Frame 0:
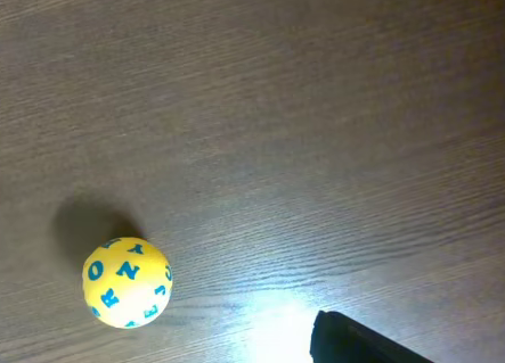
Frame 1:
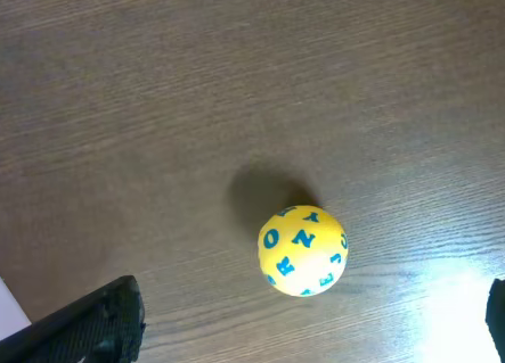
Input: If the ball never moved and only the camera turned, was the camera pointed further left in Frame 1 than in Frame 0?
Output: yes
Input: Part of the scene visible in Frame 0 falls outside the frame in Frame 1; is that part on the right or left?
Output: right
